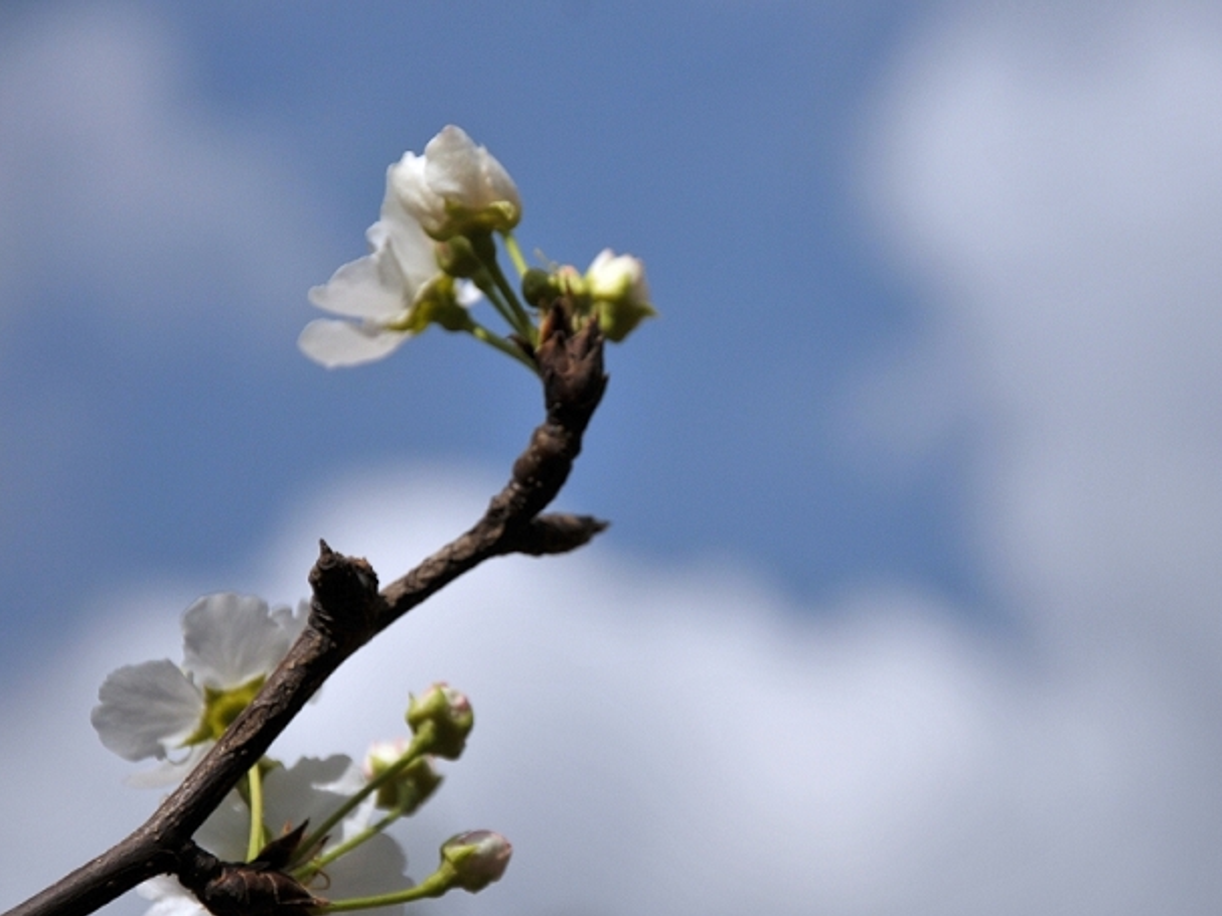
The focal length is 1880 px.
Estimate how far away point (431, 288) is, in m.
0.203
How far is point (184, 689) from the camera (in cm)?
19.5
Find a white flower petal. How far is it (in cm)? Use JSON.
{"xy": [367, 882], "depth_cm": 19.3}
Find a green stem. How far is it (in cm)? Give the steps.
Location: (399, 896)
Endpoints: (313, 910), (455, 878)
Span in pixels = sqrt((455 - 313)^2 + (910 - 878)^2) = 146 px
Physical span: about 1.5 cm
Depth = focal length * physical span / span in pixels = 1880 * 1.5 / 146 = 19.3 cm
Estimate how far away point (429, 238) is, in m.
0.202
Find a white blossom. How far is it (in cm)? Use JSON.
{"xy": [339, 880], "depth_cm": 19.3}
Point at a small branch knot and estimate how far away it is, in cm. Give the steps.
Location: (252, 888)
Endpoints: (178, 870), (323, 904)
Span in pixels = sqrt((323 - 178)^2 + (904 - 870)^2) = 149 px
Physical span: about 1.3 cm
Depth = focal length * physical span / span in pixels = 1880 * 1.3 / 149 = 16.4 cm
